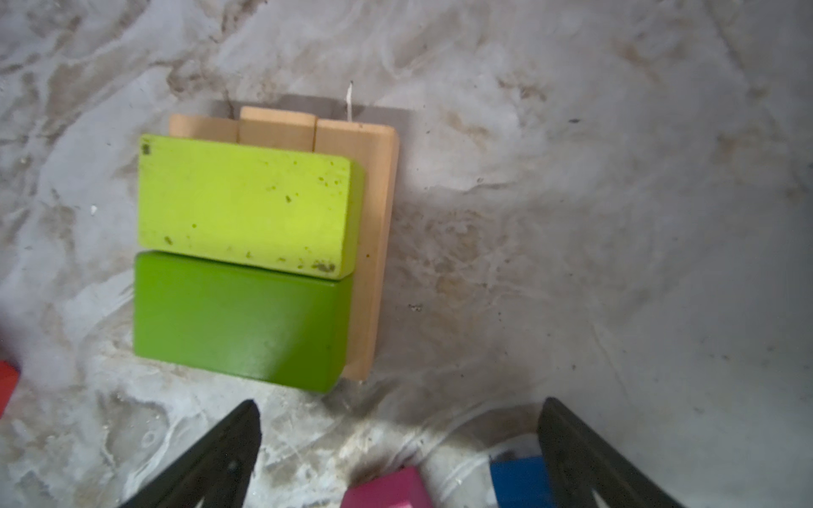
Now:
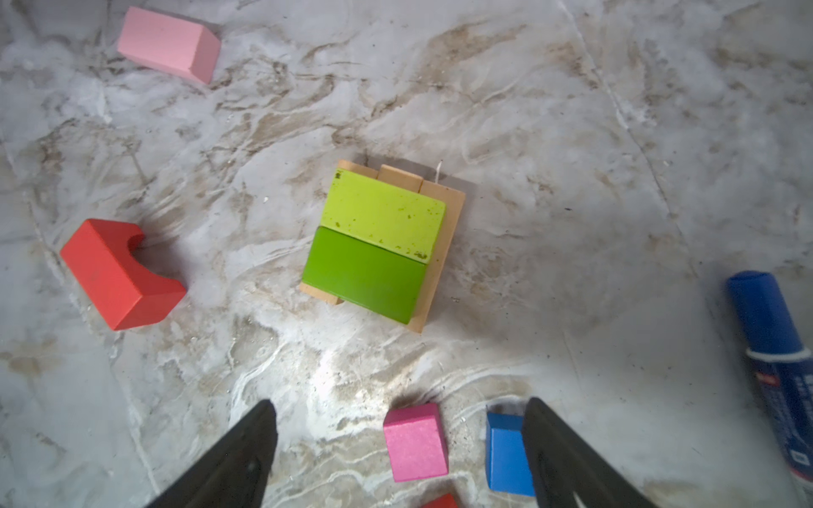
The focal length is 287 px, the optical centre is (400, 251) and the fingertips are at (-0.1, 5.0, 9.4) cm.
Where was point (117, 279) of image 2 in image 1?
out of view
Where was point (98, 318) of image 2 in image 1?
out of view
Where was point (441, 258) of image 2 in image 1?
[374, 250]
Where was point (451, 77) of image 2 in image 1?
out of view
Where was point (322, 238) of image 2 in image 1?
[148, 272]
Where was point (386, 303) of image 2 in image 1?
[288, 362]
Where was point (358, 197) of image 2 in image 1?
[192, 182]
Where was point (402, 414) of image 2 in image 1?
[368, 490]
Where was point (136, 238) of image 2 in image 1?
out of view
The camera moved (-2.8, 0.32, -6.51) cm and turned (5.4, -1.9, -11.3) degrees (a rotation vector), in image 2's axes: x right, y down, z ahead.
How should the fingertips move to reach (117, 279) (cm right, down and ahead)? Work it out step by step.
In image 1: out of view, so can't triangulate
Depth by eye ≈ 16.7 cm
Right of the camera = (x − centre x) × depth / focal length = (117 − 400) × 16.7 / 287 = -16.5 cm
Down from the camera = (y − centre y) × depth / focal length = (279 − 251) × 16.7 / 287 = 1.6 cm
From the fingertips = (right, down, depth) − fingertips = (-16.5, 1.6, 16.7) − (-0.1, 5.0, 9.4) = (-16.4, -3.4, 7.3) cm
Is that point where the fingertips would close? no
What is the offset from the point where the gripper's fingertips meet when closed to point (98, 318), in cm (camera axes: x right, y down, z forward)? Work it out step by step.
In image 1: out of view, so can't triangulate
Depth by eye ≈ 20.5 cm
Right of the camera ≈ -21.6 cm
Down from the camera ≈ 4.5 cm
From the fingertips = (right, down, depth) − fingertips = (-21.6, 4.5, 20.5) − (-0.1, 5.0, 9.4) = (-21.5, -0.5, 11.1) cm
Is that point where the fingertips would close? no
